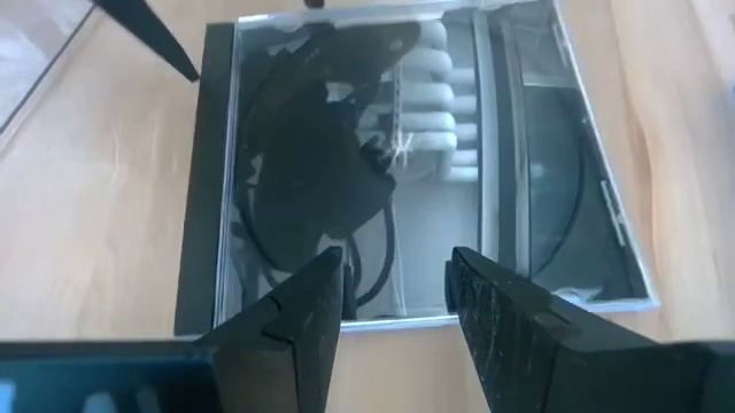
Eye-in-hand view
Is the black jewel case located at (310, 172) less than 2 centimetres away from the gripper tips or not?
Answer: No.
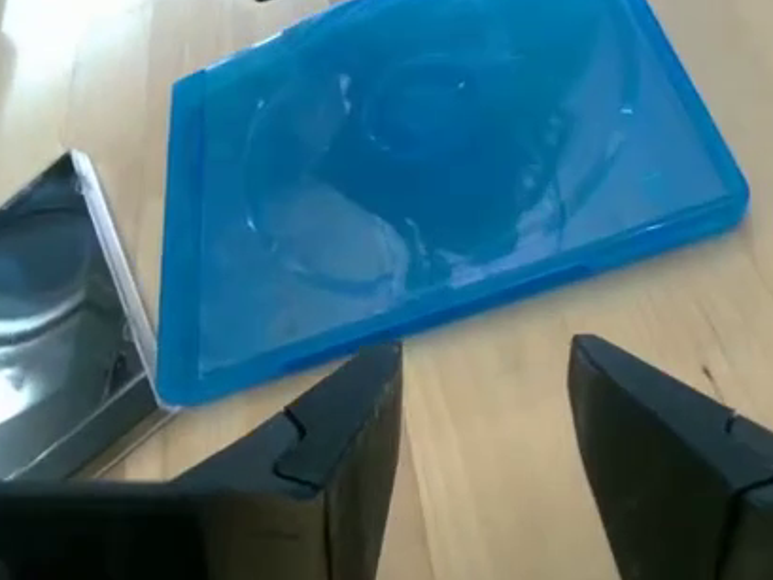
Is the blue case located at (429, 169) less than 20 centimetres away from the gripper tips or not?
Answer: Yes.
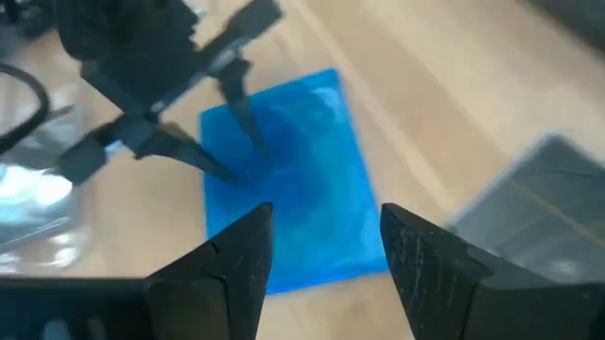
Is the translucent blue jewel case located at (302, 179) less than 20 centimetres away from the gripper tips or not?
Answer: Yes.
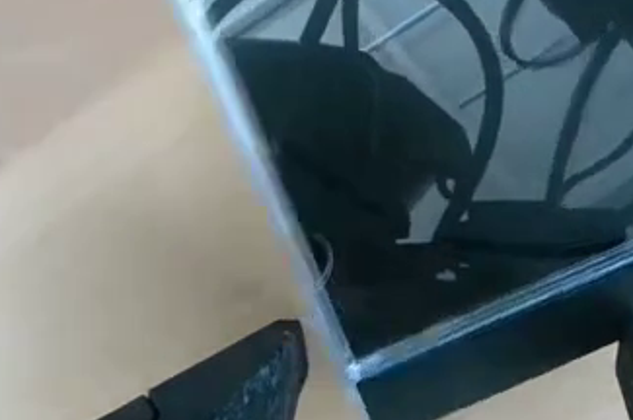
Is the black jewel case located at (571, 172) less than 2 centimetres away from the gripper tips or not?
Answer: No.
